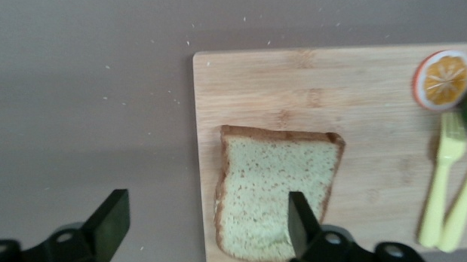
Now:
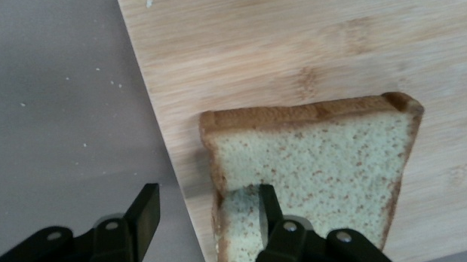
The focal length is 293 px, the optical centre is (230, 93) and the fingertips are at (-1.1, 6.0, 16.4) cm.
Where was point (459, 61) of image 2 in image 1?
[371, 121]
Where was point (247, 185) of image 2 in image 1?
[241, 170]
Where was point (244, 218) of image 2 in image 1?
[235, 192]
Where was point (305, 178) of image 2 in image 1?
[274, 173]
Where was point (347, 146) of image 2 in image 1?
[300, 157]
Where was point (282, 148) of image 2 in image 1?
[263, 151]
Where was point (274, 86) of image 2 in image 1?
[265, 117]
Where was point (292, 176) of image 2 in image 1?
[267, 170]
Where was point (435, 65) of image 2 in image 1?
[358, 121]
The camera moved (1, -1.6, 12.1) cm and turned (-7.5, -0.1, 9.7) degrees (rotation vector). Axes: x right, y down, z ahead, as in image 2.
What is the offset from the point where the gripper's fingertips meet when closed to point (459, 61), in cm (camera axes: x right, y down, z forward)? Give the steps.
Same point in image 1: (371, 121)
Lens distortion: small
With the camera's turn undone = (371, 121) rotated by (7.5, 0.1, -9.7) degrees = (371, 59)
Disparity in x = 371 - 459 = -88 px
Pixels from centre = 371 - 230 = 141 px
Depth = (focal length * move right - pixels from centre * move ahead) / disparity = (293 * 1 - 141 * 12.1) / (-88) = (293 - 1706.1) / (-88) = -1413.1 / (-88) = 16.1 cm
Right of the camera = (x - centre x) * depth / focal length = (459 - 230) * 16.1 / 293 = 12.6 cm
Down from the camera = (y - centre y) * depth / focal length = (61 - 93) * 16.1 / 293 = -1.8 cm
From the fingertips = (right, down, depth) - fingertips = (12.6, -1.8, 16.1) - (-1.1, 6.0, 16.4) = (13.7, -7.8, -0.3) cm
Between the fingers? no
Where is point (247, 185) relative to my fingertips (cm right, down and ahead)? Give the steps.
Same point in image 1: (241, 170)
Lens distortion: small
With the camera's turn undone = (241, 170) rotated by (7.5, 0.1, -9.7) degrees = (251, 127)
Disparity in y = 127 - 185 = -58 px
Pixels from centre = 127 - 93 = 34 px
Depth = (focal length * move down - pixels from centre * move ahead) / disparity = (293 * (-1.6) - 34 * 12.1) / (-58) = (-468.8 - 411.4) / (-58) = -880.2 / (-58) = 15.2 cm
Right of the camera = (x - centre x) * depth / focal length = (247 - 230) * 15.2 / 293 = 0.9 cm
Down from the camera = (y - centre y) * depth / focal length = (185 - 93) * 15.2 / 293 = 4.8 cm
From the fingertips = (right, down, depth) - fingertips = (0.9, 4.8, 15.2) - (-1.1, 6.0, 16.4) = (2.0, -1.2, -1.2) cm
Between the fingers? maybe
